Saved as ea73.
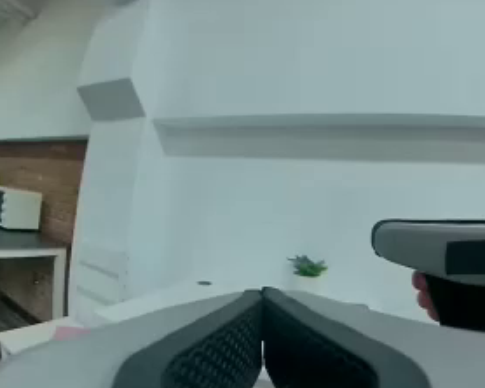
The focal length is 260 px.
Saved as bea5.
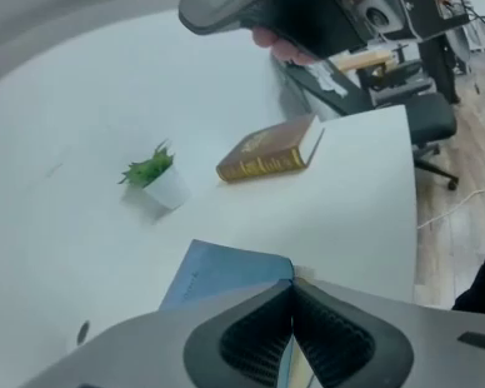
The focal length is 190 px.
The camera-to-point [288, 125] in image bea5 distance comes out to 40.1 cm.
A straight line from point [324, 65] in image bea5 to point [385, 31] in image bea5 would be 112.1 cm long.
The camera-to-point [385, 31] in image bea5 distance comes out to 7.5 cm.
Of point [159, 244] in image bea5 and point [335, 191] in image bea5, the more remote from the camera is point [159, 244] in image bea5.
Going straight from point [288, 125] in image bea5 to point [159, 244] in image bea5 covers 39.9 cm.
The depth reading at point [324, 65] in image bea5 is 90.4 cm.
